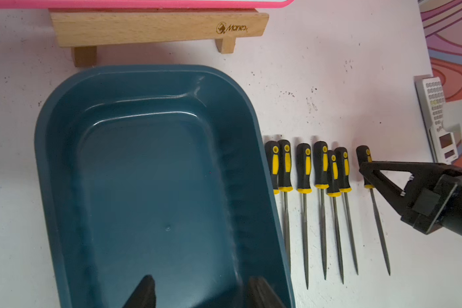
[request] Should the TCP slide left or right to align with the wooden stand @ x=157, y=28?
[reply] Left.
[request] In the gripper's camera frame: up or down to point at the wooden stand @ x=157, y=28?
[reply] Up.
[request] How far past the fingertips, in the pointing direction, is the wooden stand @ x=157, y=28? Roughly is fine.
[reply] 6 inches.
